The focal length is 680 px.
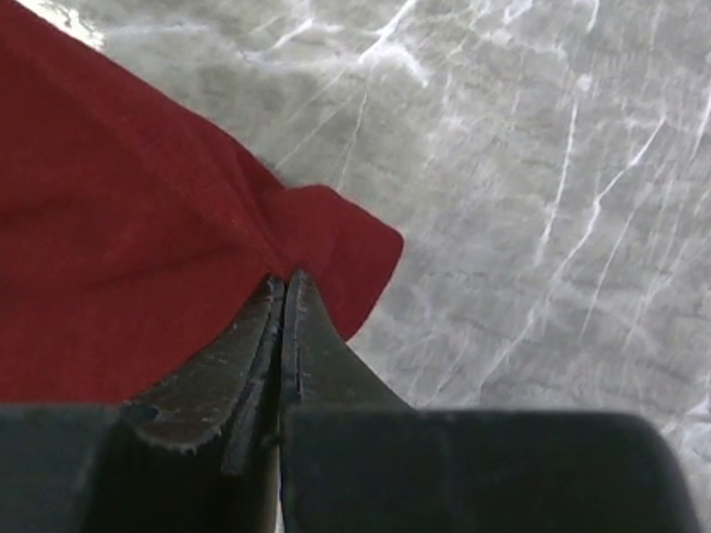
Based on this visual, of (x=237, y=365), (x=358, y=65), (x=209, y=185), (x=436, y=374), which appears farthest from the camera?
(x=436, y=374)

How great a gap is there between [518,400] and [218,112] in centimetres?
14.2

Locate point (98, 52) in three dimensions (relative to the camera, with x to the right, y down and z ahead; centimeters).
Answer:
(-7.5, -6.3, 18.8)

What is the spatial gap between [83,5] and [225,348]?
0.14 metres

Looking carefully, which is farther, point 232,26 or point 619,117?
point 619,117

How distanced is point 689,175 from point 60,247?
0.21 metres

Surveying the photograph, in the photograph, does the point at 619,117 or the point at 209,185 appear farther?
the point at 619,117

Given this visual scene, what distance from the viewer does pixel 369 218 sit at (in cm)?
21.4

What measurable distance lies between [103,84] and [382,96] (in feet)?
0.28

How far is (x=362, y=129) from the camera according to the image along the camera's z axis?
0.22 meters

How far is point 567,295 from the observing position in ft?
0.79

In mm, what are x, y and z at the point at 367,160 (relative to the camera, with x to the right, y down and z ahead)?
(4, -35, 219)

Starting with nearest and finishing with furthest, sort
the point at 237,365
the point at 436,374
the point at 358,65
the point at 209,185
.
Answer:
the point at 237,365
the point at 209,185
the point at 358,65
the point at 436,374

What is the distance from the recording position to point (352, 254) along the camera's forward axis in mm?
208

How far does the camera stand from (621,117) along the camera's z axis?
9.16 inches

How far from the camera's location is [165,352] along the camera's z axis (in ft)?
0.67

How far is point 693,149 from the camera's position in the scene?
240 millimetres

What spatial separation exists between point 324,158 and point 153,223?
0.192ft

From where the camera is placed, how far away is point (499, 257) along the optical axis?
23.3 cm

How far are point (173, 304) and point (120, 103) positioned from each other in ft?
0.20

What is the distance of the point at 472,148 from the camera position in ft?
0.74

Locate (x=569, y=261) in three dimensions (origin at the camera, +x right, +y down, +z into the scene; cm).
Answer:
(7.4, -0.2, 23.8)

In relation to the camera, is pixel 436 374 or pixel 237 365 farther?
pixel 436 374
